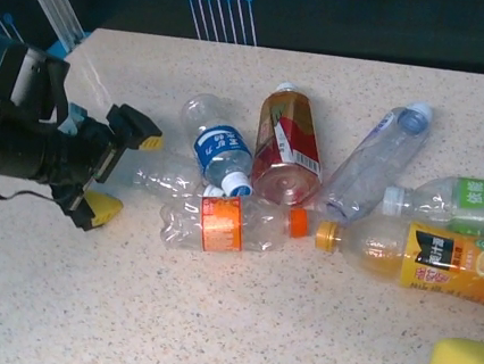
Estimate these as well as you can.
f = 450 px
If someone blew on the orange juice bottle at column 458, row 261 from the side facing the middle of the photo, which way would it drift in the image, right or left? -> right
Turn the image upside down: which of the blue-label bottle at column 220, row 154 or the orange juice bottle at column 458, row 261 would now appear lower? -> the blue-label bottle
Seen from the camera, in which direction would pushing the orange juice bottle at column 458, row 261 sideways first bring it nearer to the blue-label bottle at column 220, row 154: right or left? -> left
